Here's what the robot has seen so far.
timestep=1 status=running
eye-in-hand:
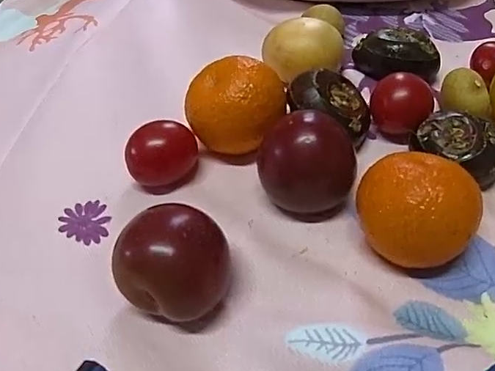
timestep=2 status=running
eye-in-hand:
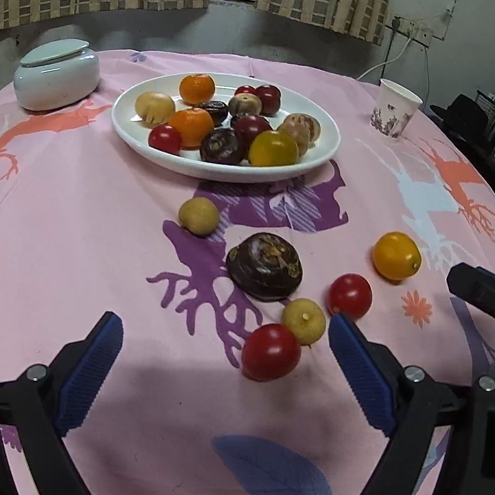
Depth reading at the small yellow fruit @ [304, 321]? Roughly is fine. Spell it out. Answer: One hundred fifty-three millimetres
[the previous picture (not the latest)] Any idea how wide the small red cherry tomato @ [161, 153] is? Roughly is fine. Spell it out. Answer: Thirty-three millimetres
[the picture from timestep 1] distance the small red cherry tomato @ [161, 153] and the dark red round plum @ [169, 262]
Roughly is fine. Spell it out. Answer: Sixty-nine millimetres
